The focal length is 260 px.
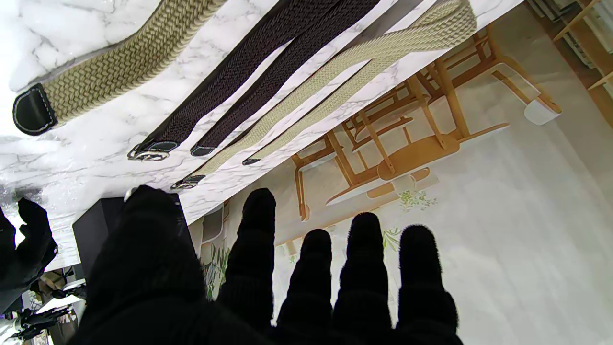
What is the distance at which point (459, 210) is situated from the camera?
540mm

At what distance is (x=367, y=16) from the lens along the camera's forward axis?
0.258m

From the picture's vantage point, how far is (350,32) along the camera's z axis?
27.2 centimetres

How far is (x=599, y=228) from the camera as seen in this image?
437 mm

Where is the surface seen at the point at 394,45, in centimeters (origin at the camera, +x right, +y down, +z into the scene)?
(9.7, -14.3, 27.1)

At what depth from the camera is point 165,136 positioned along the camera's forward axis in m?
0.309

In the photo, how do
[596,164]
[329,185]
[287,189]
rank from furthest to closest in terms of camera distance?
1. [287,189]
2. [329,185]
3. [596,164]

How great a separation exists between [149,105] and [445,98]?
1.878ft

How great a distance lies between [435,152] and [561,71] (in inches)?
10.18

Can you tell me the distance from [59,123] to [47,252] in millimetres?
247

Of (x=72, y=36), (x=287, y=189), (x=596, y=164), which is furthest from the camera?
(x=287, y=189)

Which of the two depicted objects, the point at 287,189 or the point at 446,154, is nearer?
the point at 446,154

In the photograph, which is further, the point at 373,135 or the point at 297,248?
the point at 297,248

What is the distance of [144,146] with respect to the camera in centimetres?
32.5

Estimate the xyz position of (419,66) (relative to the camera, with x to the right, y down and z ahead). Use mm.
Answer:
(184, -181, 404)

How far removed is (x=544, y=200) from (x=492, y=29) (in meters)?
0.362

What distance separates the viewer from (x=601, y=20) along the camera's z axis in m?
0.460

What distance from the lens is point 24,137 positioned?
24.0cm

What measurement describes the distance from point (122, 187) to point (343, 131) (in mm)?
495

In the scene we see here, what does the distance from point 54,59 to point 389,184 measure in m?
0.588

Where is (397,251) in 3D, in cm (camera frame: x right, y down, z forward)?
(22.4, 15.8, 60.7)

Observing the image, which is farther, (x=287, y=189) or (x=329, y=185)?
(x=287, y=189)

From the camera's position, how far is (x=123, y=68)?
0.617 ft
